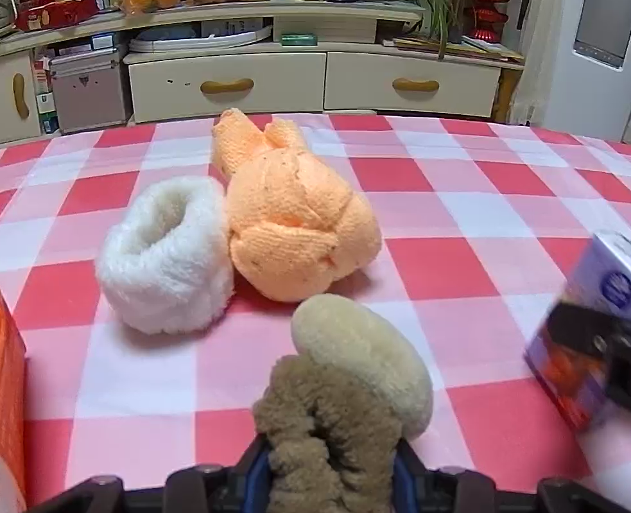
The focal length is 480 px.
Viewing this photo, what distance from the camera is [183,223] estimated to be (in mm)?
196

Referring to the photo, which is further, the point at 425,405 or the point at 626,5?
the point at 626,5

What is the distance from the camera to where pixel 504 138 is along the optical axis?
0.417m

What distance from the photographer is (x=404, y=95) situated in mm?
1290

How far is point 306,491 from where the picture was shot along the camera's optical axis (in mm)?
112

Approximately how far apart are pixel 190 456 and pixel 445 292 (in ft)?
0.481

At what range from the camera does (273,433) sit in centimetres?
12.1

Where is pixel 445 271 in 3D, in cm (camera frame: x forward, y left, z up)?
(25.1, -6.9, -0.7)

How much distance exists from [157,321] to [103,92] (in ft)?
3.849

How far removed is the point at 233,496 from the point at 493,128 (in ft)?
1.406

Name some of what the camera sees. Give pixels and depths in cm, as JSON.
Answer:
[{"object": "counter", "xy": [497, 221], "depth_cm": 29.7}]

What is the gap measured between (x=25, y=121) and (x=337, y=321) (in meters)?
1.399

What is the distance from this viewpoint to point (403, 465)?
11.0 cm

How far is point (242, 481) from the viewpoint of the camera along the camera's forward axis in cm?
9.9

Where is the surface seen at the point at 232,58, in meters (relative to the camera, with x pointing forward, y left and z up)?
(1.162, 0.216, 0.520)

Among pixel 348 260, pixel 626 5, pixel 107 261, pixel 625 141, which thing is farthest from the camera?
pixel 625 141

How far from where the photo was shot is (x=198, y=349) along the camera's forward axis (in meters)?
0.201

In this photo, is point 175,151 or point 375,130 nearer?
point 175,151
